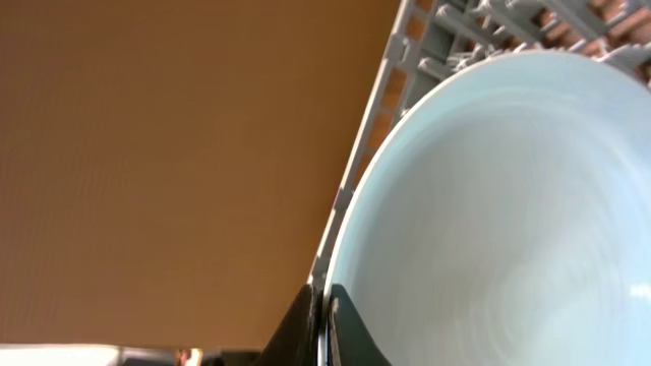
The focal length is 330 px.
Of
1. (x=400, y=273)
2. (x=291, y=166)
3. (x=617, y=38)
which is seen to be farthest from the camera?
(x=291, y=166)

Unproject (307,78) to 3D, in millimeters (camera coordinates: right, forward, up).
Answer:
(-28, 497, 158)

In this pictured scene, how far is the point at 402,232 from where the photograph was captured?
12.4cm

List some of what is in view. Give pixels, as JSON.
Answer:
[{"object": "blue plate", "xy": [488, 203]}]

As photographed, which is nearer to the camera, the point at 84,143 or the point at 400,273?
the point at 400,273

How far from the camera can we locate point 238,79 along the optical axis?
0.464 metres

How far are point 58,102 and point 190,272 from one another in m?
0.290

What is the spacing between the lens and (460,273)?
133 mm

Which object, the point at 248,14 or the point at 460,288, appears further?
the point at 248,14

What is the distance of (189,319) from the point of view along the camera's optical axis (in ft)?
1.759

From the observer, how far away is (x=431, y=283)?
0.131 m

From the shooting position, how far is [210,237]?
51.0 cm

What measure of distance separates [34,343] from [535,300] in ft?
2.030

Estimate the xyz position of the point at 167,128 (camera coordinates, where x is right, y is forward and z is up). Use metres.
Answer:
(-0.217, 0.448, 0.075)

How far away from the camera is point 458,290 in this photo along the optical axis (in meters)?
0.134

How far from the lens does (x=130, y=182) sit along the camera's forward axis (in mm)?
449

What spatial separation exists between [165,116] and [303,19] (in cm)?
23.7

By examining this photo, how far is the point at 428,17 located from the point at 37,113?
0.478 metres
